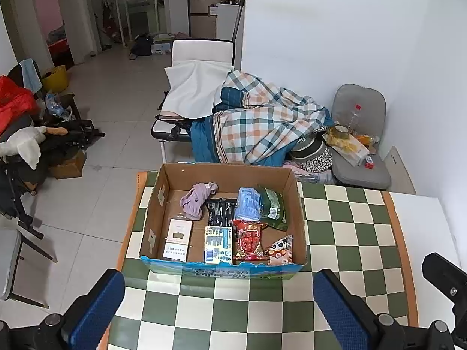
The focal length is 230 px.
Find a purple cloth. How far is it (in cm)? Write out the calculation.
Location: (197, 198)
Opposite edges: (186, 217), (206, 182)
Apparent span = sqrt((206 - 186)^2 + (217 - 182)^2) = 40 px
Actual span ≈ 10.8 cm
Depth = focal length * actual span / apparent span = 230 * 10.8 / 40 = 62.1 cm
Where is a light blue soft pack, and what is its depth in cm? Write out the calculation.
Location: (249, 203)
Opposite edges: (236, 203), (261, 205)
Apparent span = sqrt((261 - 236)^2 + (205 - 203)^2) = 25 px
Actual span ≈ 6.5 cm
Depth = focal length * actual span / apparent span = 230 * 6.5 / 25 = 59.8 cm
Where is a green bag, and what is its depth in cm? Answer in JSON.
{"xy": [274, 207], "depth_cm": 56.3}
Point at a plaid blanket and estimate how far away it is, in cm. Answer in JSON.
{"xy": [265, 117], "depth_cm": 112.5}
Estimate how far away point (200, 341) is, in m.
0.446
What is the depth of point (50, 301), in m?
1.108
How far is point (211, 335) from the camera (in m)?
0.454
